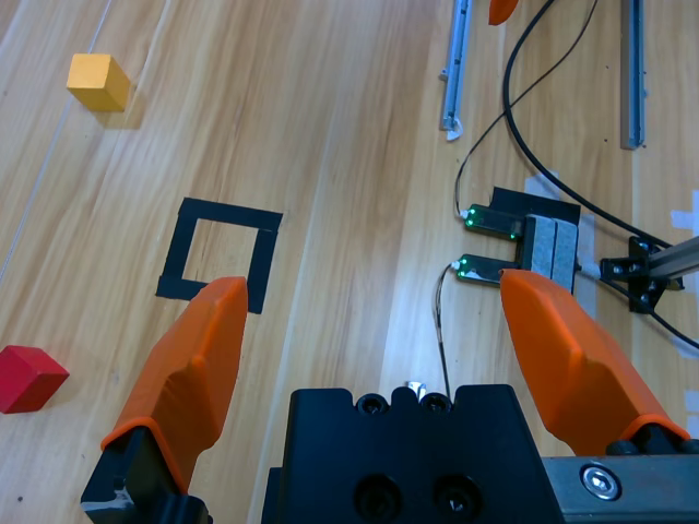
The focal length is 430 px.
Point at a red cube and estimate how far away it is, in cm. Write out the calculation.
Position in the image: (30, 376)
Endpoints: (34, 347), (34, 409)
Size in the image = 409 − 347 = 62 px
True size ≈ 5.4 cm
Depth = focal length × true size ÷ size in the image = 430 × 5.4 ÷ 62 = 37.5 cm
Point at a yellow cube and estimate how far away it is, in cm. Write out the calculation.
Position in the image: (98, 82)
Endpoints: (96, 111), (100, 55)
Size in the image = √((100 − 96)² + (111 − 55)²) = 56 px
True size ≈ 5.7 cm
Depth = focal length × true size ÷ size in the image = 430 × 5.7 ÷ 56 = 43.8 cm
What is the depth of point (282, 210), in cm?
42.7
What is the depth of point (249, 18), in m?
0.49
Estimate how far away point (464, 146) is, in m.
0.44
